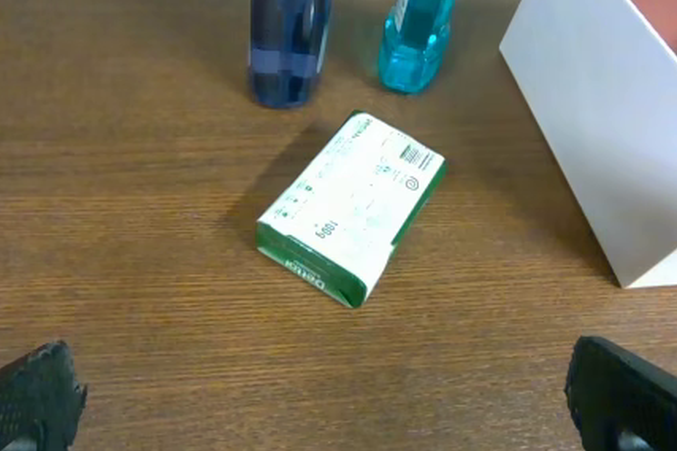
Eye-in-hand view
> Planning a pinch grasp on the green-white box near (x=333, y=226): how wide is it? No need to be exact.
5cm
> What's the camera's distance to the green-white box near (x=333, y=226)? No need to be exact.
22cm
